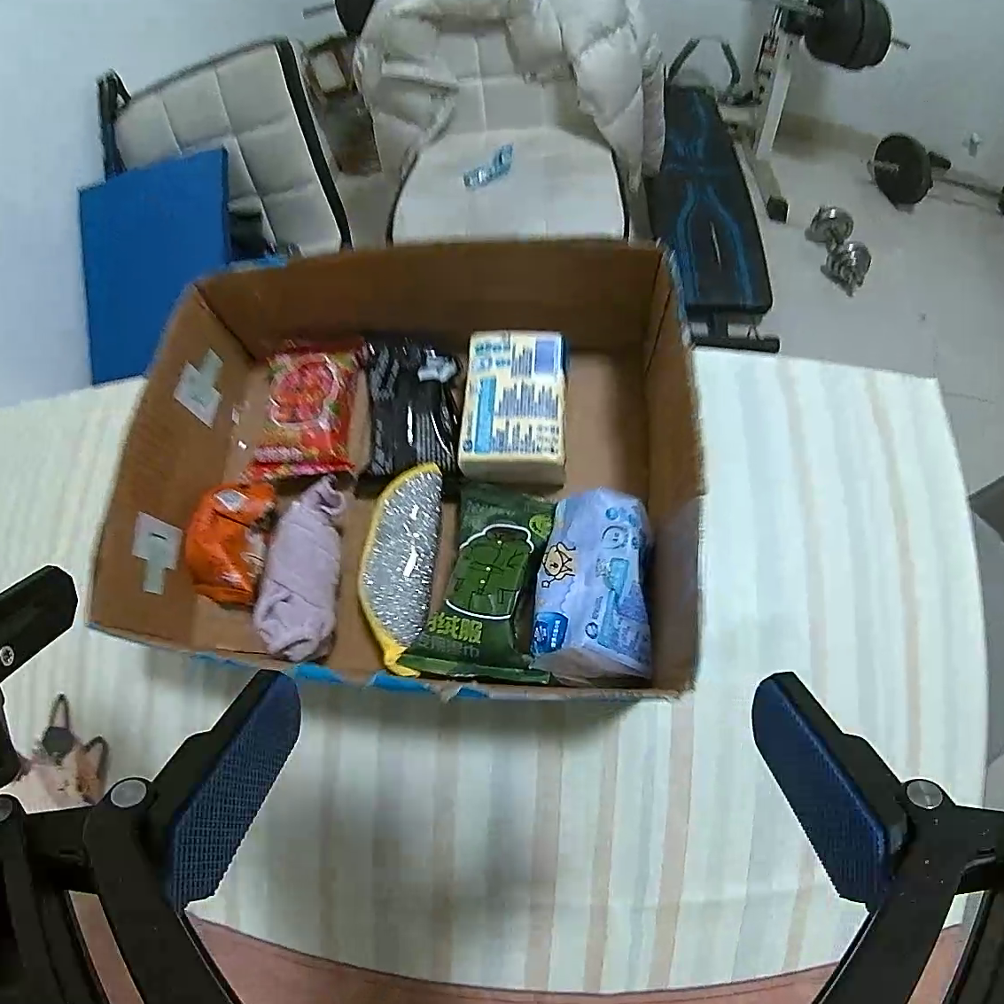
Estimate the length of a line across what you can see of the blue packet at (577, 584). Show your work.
True span ~ 5.6 cm
Edges: (536, 585), (640, 584)
Apparent span = sqrt((640 - 536)**2 + (585 - 584)**2) = 104 px
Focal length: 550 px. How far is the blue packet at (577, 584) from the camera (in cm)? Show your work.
Distance from the camera = focal length * true span / apparent span = 550 * 5.6 / 104 = 29.6 cm
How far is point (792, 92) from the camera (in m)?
1.299
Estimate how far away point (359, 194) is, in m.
1.407
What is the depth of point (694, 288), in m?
1.149
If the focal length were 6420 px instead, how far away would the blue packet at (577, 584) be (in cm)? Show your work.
Distance from the camera = focal length * true span / apparent span = 6420 * 5.6 / 104 = 345.7 cm
